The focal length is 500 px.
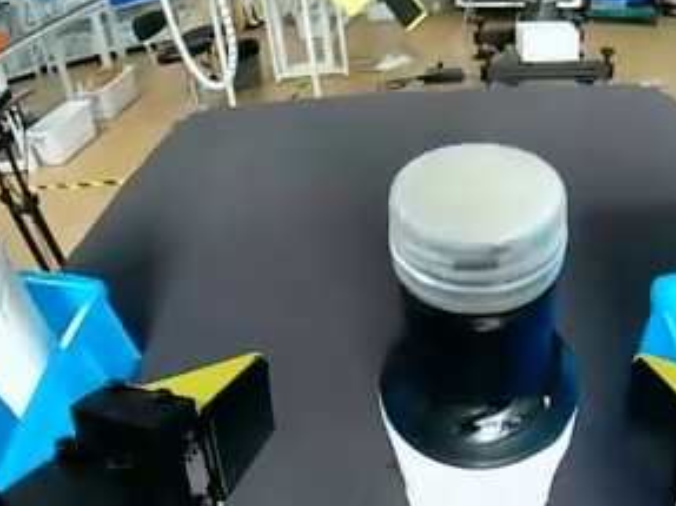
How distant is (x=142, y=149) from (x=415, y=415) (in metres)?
2.586

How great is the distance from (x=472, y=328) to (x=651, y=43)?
3545 mm

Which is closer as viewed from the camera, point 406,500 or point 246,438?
point 246,438

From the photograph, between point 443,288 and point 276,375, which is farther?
point 276,375

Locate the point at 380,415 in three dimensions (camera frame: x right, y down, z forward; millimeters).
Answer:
(21, 97, 287)

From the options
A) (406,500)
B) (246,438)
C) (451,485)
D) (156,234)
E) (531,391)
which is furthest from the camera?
(156,234)

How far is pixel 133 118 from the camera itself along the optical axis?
110.29 inches

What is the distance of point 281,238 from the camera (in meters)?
0.434

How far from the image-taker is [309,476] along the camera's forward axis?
26.3 centimetres

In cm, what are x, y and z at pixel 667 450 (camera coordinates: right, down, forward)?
(5.9, 4.1, 7.5)

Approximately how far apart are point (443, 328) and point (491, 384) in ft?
0.077

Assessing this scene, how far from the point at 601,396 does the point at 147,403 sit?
265 millimetres

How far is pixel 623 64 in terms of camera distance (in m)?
2.408

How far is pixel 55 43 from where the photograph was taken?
10.621 feet

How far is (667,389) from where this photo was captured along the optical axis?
3.08 inches

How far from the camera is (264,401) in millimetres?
111

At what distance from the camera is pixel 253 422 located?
0.339 ft

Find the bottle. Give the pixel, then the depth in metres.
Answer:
[479, 349], 0.111 metres
